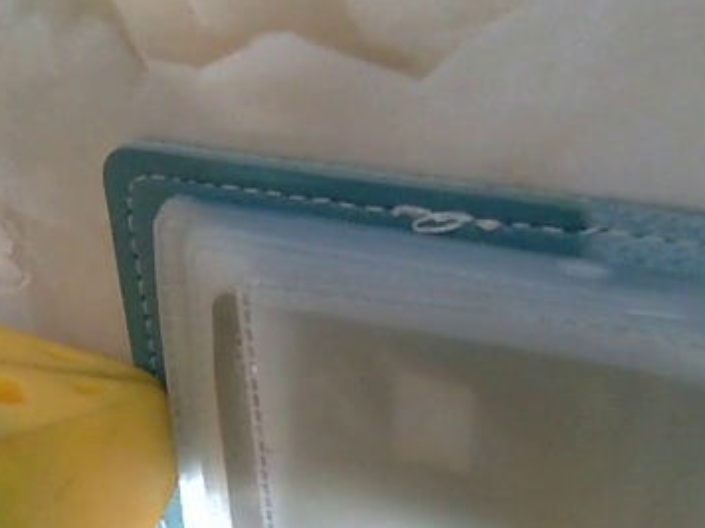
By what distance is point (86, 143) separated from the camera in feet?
0.333

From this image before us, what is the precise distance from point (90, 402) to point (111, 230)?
1.00 inches

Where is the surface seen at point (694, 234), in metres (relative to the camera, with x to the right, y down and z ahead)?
(0.031, -0.003, 0.073)

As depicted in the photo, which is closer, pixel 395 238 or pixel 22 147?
pixel 395 238

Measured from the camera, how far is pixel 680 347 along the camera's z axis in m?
0.077

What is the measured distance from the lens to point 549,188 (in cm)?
7.8

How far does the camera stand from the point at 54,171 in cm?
10.6

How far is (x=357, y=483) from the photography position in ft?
0.314

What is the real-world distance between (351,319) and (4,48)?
0.189ft

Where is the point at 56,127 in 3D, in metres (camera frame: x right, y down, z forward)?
(-0.039, -0.018, 0.103)

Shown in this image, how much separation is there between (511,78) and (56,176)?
6.3cm

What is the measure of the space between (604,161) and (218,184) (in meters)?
0.043

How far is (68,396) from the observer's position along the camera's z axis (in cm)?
8.9

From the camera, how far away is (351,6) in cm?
8.1

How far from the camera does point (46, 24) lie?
0.098 m

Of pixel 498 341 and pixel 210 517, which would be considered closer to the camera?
pixel 498 341

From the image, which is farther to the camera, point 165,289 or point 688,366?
point 165,289

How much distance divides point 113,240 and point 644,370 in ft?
0.223

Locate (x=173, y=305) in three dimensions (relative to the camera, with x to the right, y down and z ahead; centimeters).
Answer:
(-2.3, 0.5, 10.0)

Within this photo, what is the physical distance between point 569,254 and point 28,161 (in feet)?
0.239

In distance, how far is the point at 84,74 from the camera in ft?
0.321
